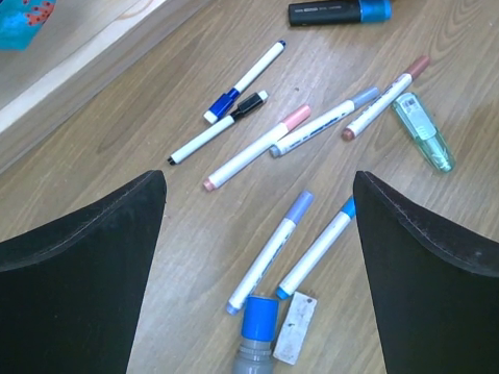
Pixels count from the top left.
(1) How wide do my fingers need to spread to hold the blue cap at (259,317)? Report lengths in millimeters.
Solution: 26
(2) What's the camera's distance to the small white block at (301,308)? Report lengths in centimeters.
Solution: 34.3
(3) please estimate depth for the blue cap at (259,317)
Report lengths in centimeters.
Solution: 32.5
